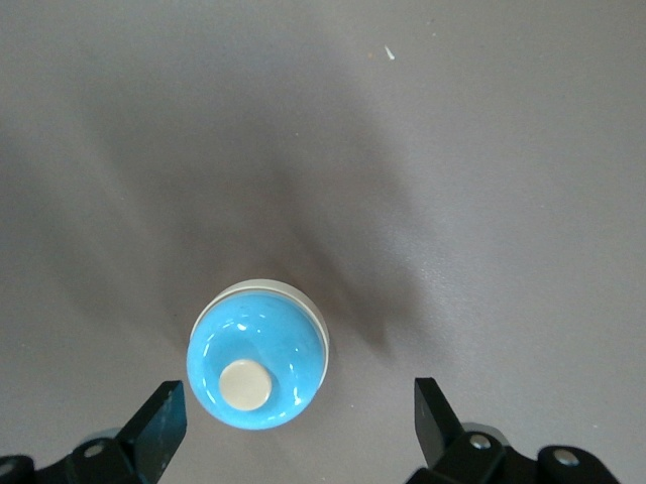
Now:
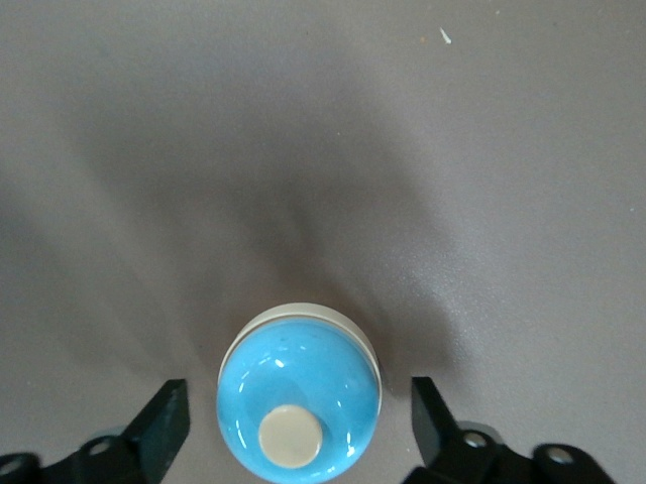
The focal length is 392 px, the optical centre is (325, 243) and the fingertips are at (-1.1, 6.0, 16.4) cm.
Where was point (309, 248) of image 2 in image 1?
[289, 228]
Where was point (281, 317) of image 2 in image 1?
[246, 290]
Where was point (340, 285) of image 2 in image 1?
[315, 261]
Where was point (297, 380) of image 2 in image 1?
[254, 341]
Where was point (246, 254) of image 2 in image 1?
[232, 232]
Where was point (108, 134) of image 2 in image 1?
[115, 126]
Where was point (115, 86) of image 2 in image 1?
[120, 85]
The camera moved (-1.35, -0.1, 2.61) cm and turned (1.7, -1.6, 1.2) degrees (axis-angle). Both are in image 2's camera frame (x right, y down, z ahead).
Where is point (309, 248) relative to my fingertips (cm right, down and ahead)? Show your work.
Match in image 1: (289, 228)
Lens distortion: small
Without the rotation = (289, 228) rotated by (-1.7, 1.6, -1.2) degrees = (300, 240)
Shift in x = 300 − 309 = -9 px, too small to triangulate
Depth by eye ≈ 15.4 cm
Right of the camera = (x − centre x) × depth ÷ focal length = (309 − 325) × 15.4 ÷ 392 = -0.6 cm
Down from the camera = (y − centre y) × depth ÷ focal length = (248 − 243) × 15.4 ÷ 392 = 0.2 cm
From the fingertips = (right, down, depth) − fingertips = (-0.6, 0.2, 15.4) − (-1.1, 6.0, 16.4) = (0.5, -5.8, -1.0) cm
Between the fingers? no
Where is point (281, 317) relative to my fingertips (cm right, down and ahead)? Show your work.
Match in image 1: (246, 290)
Lens distortion: small
Without the rotation = (246, 290) rotated by (-1.7, 1.6, -1.2) degrees = (258, 303)
Shift in x = 258 − 281 = -23 px
Pixels from centre = 258 − 325 = -67 px
Depth = (focal length × move right − pixels from centre × move ahead) ÷ shift = (392 × (-1.35) − (-67) × 2.61) ÷ (-23) = (-529.2 − (-174.87)) ÷ (-23) = -354.33 ÷ (-23) = 15.4 cm
Right of the camera = (x − centre x) × depth ÷ focal length = (281 − 325) × 15.4 ÷ 392 = -1.7 cm
Down from the camera = (y − centre y) × depth ÷ focal length = (317 − 243) × 15.4 ÷ 392 = 2.9 cm
From the fingertips = (right, down, depth) − fingertips = (-1.7, 2.9, 15.4) − (-1.1, 6.0, 16.4) = (-0.6, -3.1, -1.0) cm
Between the fingers? no
